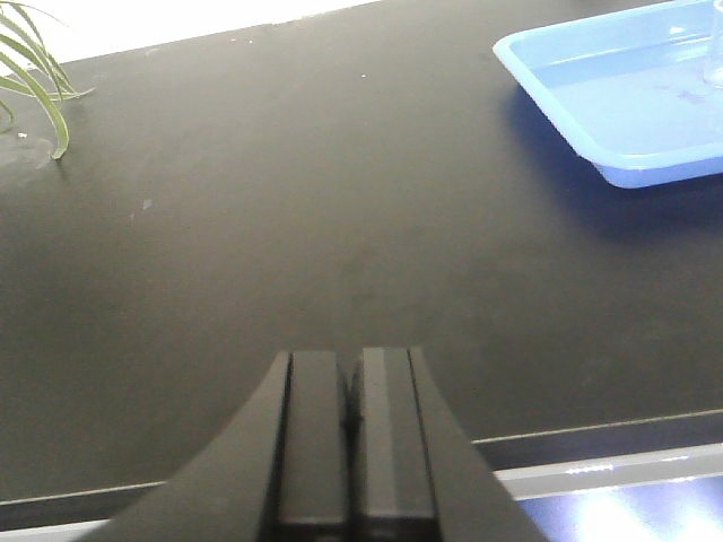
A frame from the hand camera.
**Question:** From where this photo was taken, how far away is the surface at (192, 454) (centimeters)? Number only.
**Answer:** 25.9

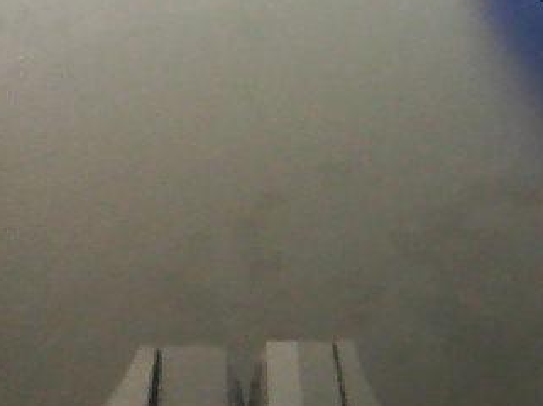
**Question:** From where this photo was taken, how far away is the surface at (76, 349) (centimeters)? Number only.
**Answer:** 30.1

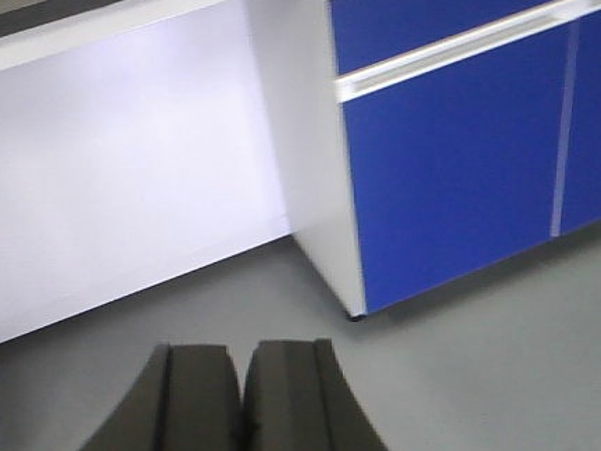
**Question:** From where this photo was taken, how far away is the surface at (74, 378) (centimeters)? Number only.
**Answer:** 125.3

